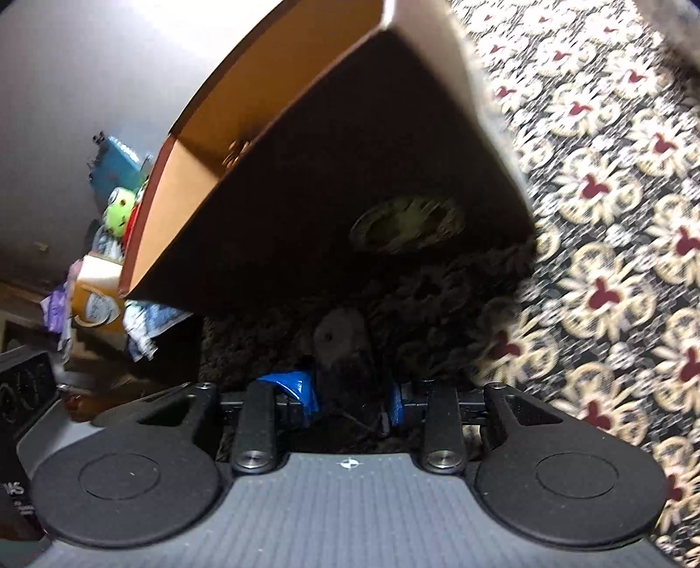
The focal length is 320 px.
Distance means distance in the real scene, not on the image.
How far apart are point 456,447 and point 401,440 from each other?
0.09m

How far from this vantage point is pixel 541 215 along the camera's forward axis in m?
0.14

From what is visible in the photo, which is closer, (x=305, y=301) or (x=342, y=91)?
(x=342, y=91)

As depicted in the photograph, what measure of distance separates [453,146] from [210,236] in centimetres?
9.7

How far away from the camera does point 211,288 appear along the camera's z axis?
0.19m

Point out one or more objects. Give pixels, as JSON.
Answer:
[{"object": "correction tape dispenser", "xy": [346, 345]}]

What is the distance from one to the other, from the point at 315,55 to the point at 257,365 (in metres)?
0.27

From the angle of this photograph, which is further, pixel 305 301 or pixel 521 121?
pixel 305 301

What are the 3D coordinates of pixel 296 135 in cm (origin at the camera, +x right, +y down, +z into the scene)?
(-1.5, -4.0, 8.1)

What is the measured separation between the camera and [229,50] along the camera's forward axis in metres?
0.52

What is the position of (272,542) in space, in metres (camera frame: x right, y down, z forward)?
(-0.012, 0.038, 0.036)

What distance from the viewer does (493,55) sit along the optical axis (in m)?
0.17

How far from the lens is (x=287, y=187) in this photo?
0.329ft

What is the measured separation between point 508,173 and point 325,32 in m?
0.22

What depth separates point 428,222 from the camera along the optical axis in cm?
12.4

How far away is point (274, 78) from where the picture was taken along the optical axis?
0.845 feet

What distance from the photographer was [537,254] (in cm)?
13.3

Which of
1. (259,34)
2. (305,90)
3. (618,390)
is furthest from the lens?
(259,34)
